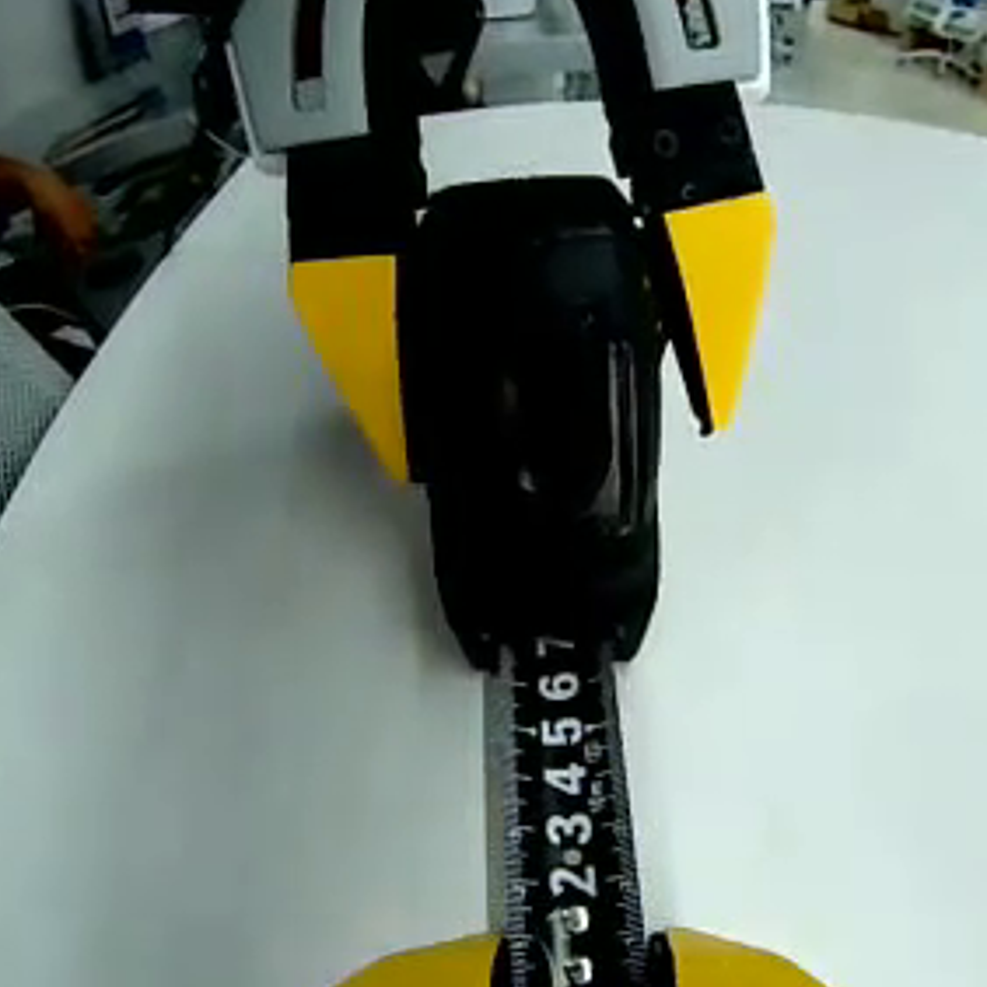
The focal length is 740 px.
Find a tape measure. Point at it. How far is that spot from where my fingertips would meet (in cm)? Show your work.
Where the fingertips would meet: at (602, 908), depth ≈ 12.5 cm
Tape measure: at (568, 925), depth ≈ 11.6 cm
Ahead = object depth - fingertip depth = 11.6 - 12.5 = -0.9 cm
Right of the fingertips ≈ -0.6 cm
Down from the fingertips ≈ -0.1 cm
Straight-line distance = sqrt(ahead^2 + right^2 + down^2) = sqrt((-0.9)^2 + (-0.6)^2 + (-0.1)^2) = 1.1 cm
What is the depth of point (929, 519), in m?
0.19
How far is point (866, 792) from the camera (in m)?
0.15
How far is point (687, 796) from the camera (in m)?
0.15
